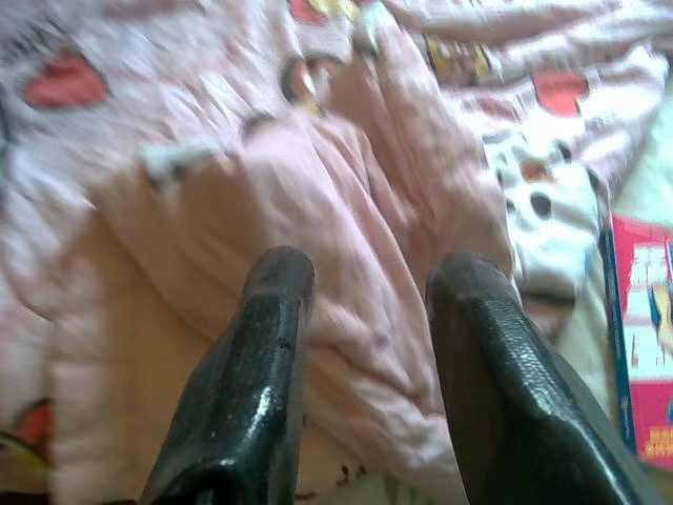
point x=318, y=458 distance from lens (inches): 8.3
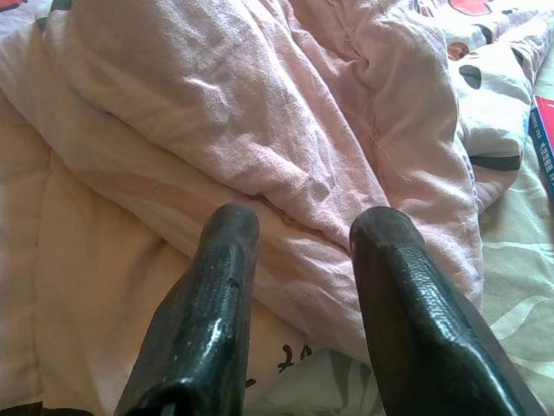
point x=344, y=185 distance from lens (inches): 6.0
